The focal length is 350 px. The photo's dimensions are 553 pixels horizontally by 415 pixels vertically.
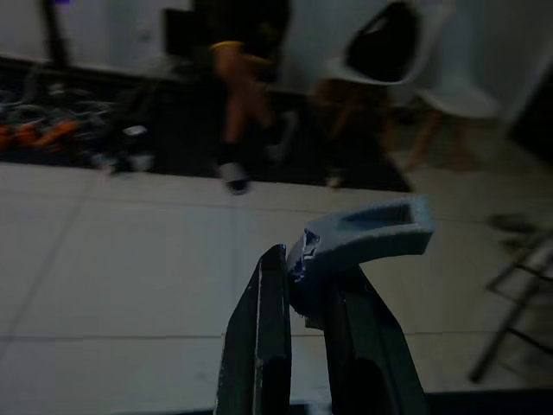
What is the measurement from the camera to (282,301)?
74 mm

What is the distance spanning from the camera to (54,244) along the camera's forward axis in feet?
3.437

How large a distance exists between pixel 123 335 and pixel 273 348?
96.2 centimetres

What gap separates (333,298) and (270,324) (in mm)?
18

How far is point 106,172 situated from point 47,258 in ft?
1.291

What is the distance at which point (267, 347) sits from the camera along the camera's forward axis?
65 millimetres

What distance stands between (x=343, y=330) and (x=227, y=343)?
3.5 centimetres

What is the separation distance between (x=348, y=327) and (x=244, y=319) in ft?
0.072

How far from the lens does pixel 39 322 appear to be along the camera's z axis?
88.5 centimetres

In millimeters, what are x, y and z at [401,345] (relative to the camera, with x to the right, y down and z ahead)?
(24, 28, 69)

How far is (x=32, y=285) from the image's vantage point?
94.7cm

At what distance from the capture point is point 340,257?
83mm

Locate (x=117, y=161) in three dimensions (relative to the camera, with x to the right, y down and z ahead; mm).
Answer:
(-604, -157, 1332)

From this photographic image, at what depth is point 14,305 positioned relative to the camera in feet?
2.972

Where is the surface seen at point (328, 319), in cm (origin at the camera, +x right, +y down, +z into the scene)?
(1.2, 2.7, 8.3)

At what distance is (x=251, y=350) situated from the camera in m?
0.068

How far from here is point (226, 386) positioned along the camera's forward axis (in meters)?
0.066
